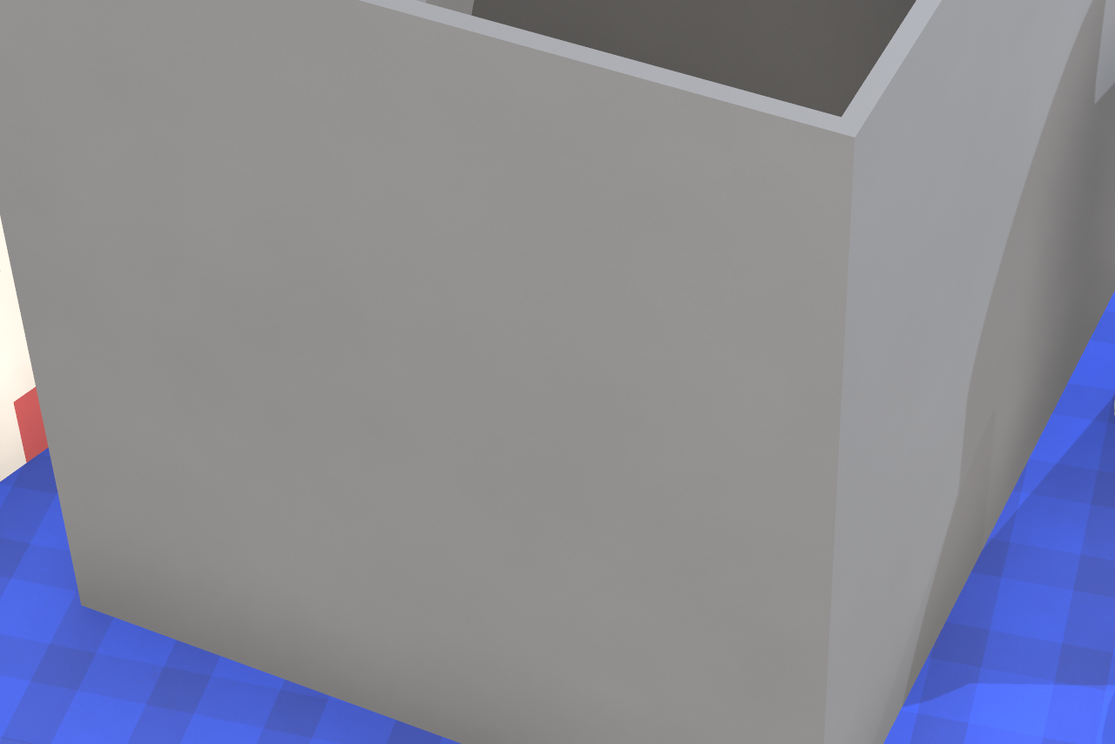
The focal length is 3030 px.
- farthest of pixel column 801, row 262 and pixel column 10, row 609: Pixel column 10, row 609.
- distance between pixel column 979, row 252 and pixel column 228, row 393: 7 inches.
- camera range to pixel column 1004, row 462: 30 inches.
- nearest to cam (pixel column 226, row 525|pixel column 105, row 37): Pixel column 105, row 37.
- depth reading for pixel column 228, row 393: 27 inches.
